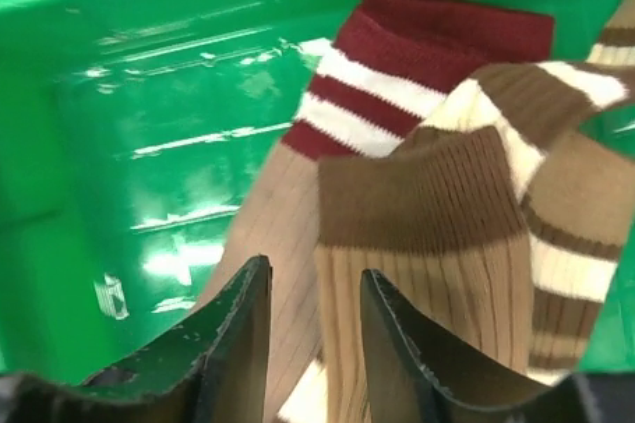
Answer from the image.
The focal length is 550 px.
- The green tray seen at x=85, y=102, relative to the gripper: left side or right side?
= left
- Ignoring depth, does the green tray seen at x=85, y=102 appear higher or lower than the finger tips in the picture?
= higher
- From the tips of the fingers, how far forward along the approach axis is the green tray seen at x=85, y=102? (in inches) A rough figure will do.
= 3
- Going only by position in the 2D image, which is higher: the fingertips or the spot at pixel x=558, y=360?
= the fingertips
